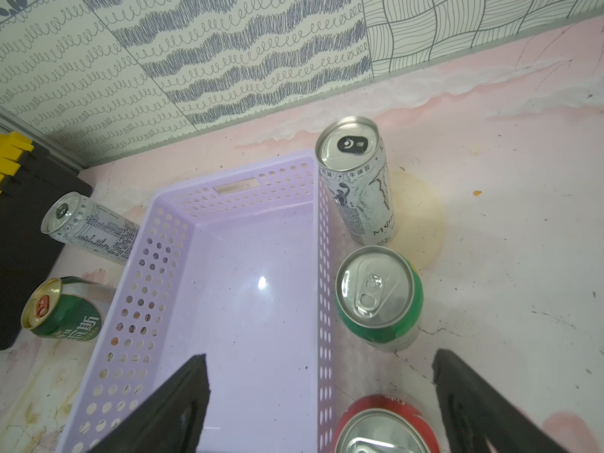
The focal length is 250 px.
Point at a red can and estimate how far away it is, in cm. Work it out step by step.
Location: (385, 423)
Edges: (338, 423), (428, 423)
Size in the image = 428 - 338 = 90 px
Real size ≈ 5.2 cm
Distance = focal length × real size / size in the image = 250 × 5.2 / 90 = 14.4 cm
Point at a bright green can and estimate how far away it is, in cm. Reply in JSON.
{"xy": [377, 298], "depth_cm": 17.4}
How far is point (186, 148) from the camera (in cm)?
55.5
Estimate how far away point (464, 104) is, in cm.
36.7
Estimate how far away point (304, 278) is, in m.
0.323
